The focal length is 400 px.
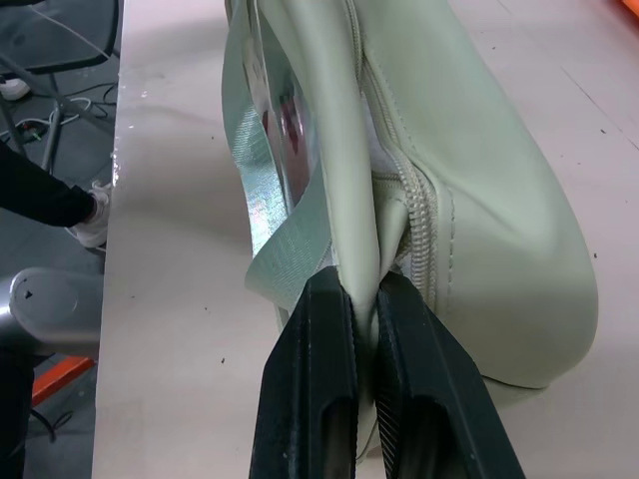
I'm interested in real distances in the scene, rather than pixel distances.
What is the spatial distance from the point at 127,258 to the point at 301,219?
185 millimetres

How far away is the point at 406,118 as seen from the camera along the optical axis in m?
0.106

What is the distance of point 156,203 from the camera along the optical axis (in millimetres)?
282

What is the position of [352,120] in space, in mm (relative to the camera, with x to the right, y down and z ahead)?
(9, -27, 89)

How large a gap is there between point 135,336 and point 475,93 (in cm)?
21.7

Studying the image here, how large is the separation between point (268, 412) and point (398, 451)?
2.3 centimetres

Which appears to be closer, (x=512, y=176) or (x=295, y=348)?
(x=295, y=348)

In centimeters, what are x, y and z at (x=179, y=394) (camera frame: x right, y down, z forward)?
(-7.4, 8.5, 21.3)

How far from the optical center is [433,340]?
6.7cm

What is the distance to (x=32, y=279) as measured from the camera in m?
0.360

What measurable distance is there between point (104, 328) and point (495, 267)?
0.225 metres

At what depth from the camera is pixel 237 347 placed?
0.737 ft

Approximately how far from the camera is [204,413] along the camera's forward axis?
0.207 metres

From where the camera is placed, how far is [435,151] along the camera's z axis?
0.107 meters

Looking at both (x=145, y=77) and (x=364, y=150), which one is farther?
(x=145, y=77)

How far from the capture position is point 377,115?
106mm

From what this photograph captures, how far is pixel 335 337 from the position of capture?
0.067 metres

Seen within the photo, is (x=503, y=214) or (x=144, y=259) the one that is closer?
(x=503, y=214)

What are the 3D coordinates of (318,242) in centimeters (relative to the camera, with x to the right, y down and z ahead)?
(0.1, 0.1, 10.9)

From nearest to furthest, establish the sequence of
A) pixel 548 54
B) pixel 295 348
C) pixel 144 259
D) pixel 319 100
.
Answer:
pixel 295 348 < pixel 319 100 < pixel 144 259 < pixel 548 54

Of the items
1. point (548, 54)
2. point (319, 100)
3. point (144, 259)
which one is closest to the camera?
point (319, 100)

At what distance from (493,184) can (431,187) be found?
0.101ft

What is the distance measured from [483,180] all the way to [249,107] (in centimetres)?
14.3
